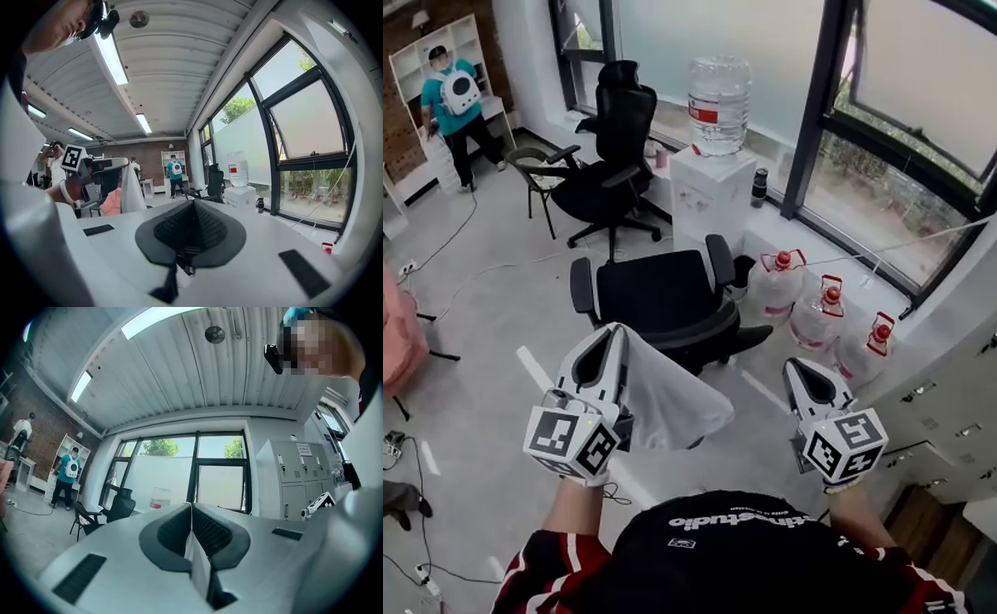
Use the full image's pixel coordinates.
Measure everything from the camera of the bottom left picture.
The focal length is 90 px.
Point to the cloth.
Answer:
(198,559)

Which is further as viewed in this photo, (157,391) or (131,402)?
(131,402)

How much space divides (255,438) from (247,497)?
3.225 feet

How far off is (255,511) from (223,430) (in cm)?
166.6

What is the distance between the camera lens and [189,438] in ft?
7.113

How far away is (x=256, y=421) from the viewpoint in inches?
58.36

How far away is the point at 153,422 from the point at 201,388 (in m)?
1.374

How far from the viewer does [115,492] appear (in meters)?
2.177

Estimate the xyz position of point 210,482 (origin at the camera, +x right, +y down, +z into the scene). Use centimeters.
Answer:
(37.1, 43.3, 167.9)

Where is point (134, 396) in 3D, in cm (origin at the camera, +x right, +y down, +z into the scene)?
(-132.8, -146.6, 164.9)

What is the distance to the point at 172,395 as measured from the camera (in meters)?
1.640

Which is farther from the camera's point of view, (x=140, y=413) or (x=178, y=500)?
(x=140, y=413)

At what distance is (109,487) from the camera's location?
221.9 centimetres

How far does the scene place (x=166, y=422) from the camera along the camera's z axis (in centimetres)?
207.2

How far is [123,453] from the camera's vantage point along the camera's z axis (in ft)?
9.210

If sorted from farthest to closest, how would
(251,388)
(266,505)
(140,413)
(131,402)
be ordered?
(140,413) → (131,402) → (251,388) → (266,505)

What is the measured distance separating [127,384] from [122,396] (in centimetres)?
39.4

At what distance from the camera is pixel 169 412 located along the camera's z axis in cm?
204.1
